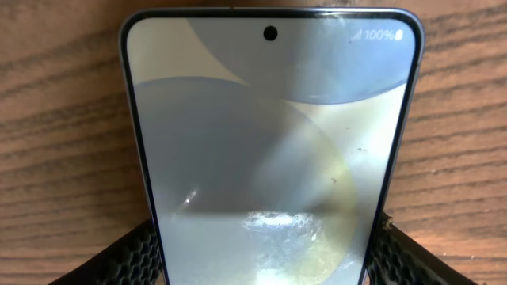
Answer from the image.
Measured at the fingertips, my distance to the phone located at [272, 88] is 5.7 cm.
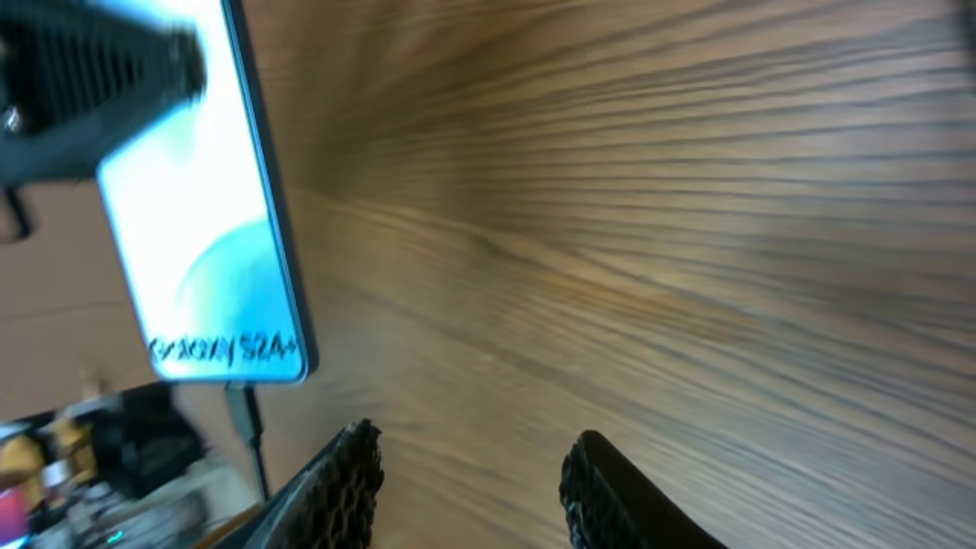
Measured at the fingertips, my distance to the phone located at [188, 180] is 12.9 cm.
